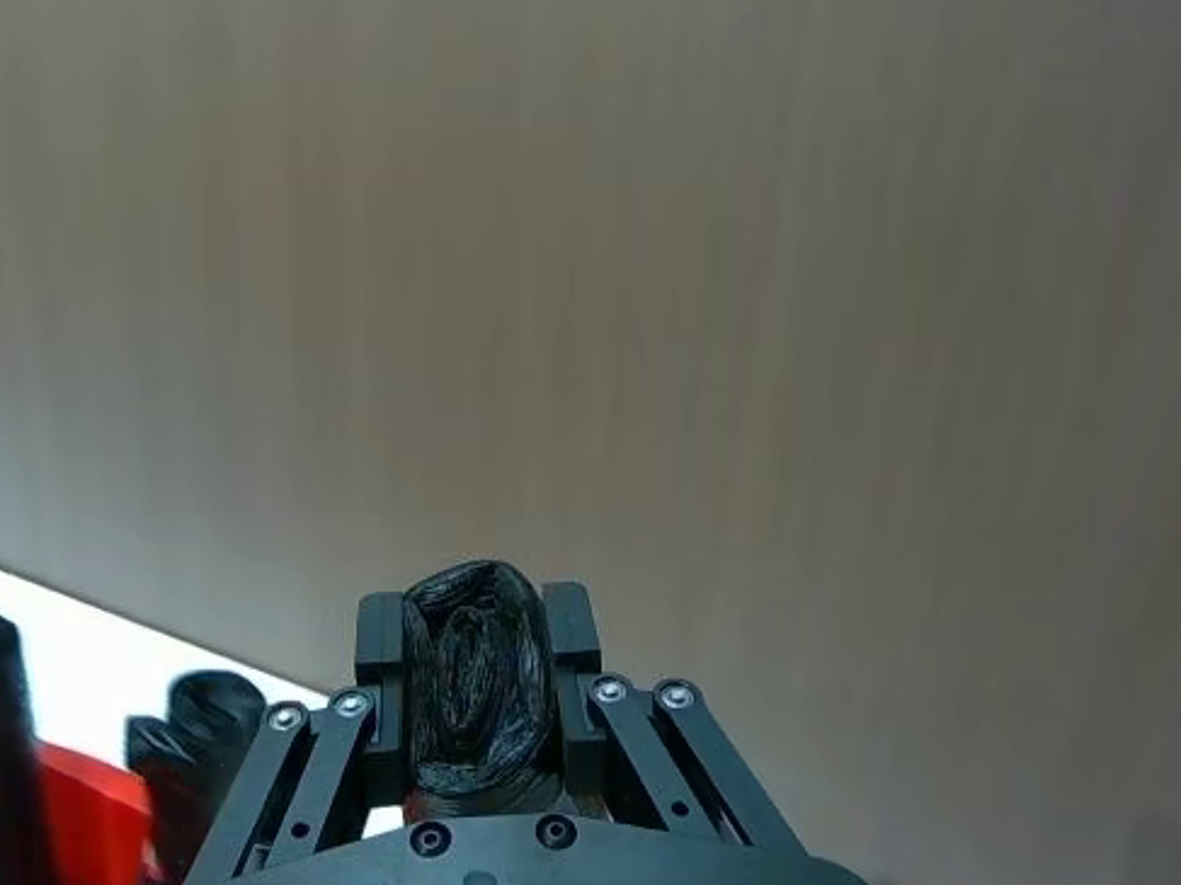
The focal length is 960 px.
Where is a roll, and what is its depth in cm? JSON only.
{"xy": [469, 670], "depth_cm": 14.6}
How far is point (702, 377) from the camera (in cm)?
43.3
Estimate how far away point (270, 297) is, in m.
0.529
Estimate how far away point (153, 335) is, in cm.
57.8
